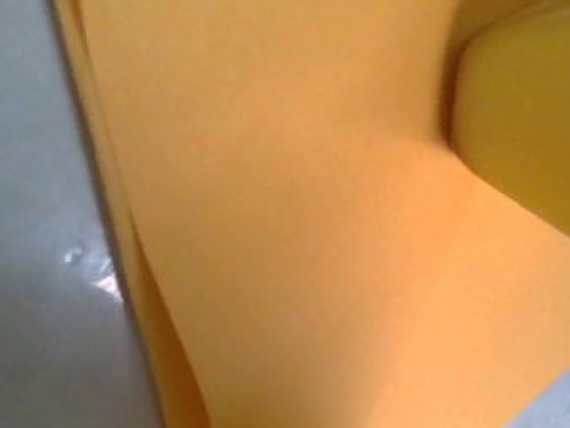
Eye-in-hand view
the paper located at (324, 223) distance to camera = 7 cm.
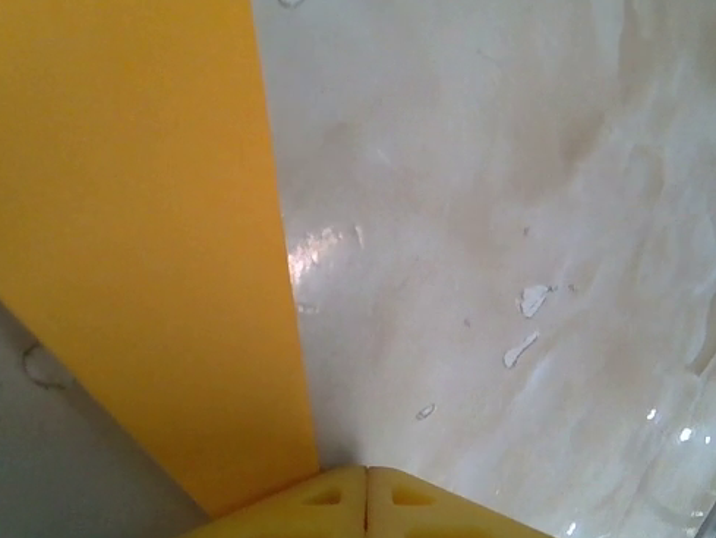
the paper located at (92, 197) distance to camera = 6 cm.
